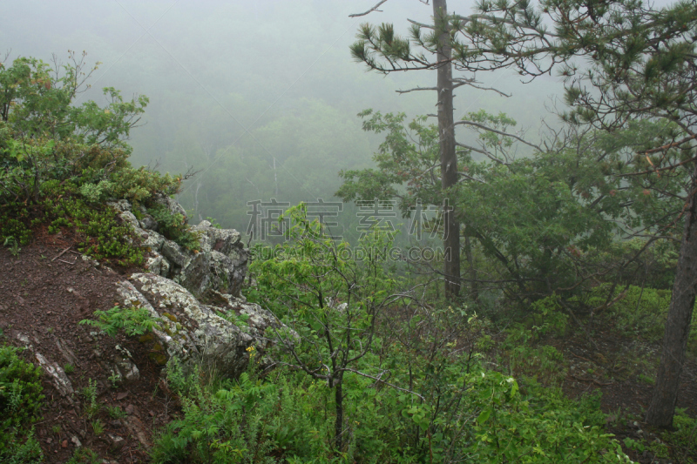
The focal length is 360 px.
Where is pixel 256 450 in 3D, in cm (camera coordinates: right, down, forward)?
(-63, 150, 249)

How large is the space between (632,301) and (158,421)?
11.3 m

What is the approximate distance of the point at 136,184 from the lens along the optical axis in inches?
199

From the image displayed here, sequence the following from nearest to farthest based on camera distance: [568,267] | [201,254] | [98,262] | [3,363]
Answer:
1. [3,363]
2. [98,262]
3. [201,254]
4. [568,267]

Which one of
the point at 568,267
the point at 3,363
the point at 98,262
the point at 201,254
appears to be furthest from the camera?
the point at 568,267

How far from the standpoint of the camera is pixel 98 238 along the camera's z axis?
4188 millimetres

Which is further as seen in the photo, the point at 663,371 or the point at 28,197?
the point at 663,371

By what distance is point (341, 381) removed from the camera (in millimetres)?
2584

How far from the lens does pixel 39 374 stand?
2580 mm

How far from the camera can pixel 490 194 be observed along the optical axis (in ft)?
29.3

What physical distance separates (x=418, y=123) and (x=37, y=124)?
36.4ft

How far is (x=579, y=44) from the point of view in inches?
185

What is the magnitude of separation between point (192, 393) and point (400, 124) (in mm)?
11083

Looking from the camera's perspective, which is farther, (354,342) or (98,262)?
(98,262)

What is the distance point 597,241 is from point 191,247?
9.24 m

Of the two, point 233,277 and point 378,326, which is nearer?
point 378,326

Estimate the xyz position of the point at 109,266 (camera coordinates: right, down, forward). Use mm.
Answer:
(-2623, 382, 3973)

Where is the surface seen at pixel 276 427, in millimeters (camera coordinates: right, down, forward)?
(-539, 1463, 2715)

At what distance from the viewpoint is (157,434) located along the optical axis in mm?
2652

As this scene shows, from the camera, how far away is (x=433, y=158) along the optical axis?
40.3 ft

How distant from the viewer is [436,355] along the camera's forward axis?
333cm

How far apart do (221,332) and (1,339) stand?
1.69 m

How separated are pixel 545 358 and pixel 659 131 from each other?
593cm
